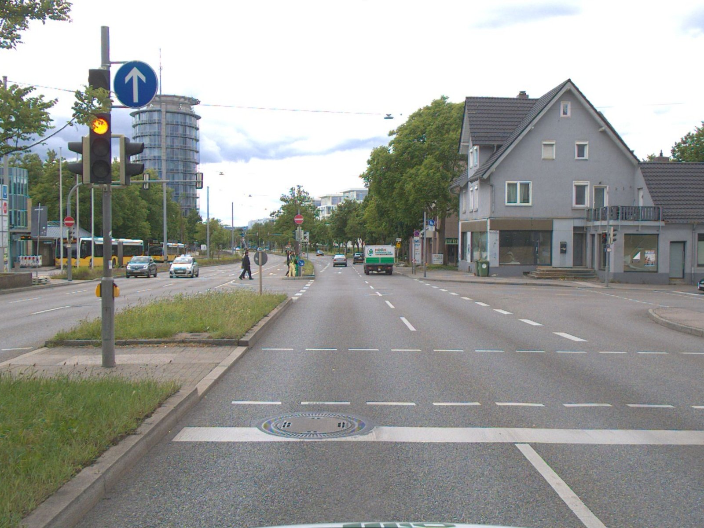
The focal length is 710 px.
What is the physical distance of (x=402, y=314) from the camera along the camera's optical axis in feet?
60.0

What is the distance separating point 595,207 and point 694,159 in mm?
11824

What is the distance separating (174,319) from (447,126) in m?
51.5

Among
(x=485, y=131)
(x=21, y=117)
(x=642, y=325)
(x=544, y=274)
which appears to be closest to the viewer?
(x=21, y=117)

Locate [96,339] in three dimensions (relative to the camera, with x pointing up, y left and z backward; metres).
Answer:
(-1.16, 4.12, -11.54)

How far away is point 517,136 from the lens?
4460 cm

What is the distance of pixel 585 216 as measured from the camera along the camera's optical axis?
45400mm

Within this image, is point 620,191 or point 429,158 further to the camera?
point 429,158

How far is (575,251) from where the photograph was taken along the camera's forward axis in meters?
46.0

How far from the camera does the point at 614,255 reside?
1633 inches

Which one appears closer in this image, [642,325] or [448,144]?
[642,325]

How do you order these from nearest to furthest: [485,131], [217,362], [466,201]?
[217,362] → [485,131] → [466,201]

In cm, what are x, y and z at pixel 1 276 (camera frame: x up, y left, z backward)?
(-56, 1651, -3372)

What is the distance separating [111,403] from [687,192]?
43876mm

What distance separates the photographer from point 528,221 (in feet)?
149

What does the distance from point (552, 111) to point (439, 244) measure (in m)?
32.1

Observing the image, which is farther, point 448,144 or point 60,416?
point 448,144

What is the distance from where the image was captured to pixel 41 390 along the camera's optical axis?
613 cm

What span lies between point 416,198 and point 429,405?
54157 millimetres

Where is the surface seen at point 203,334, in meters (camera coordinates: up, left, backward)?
(-1.14, 2.49, -12.03)

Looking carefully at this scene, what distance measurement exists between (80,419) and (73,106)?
7.48ft

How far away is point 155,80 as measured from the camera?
922cm

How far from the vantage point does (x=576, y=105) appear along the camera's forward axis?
45249mm
